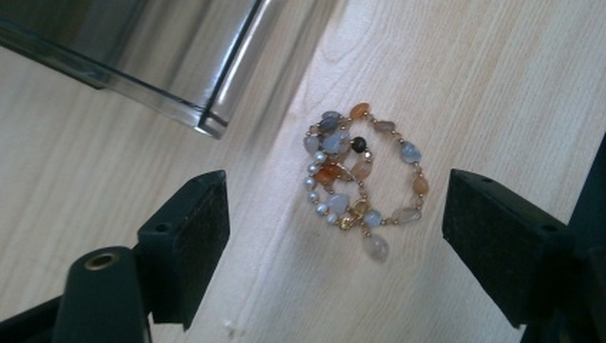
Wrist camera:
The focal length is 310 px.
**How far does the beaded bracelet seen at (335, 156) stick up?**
0.6 inches

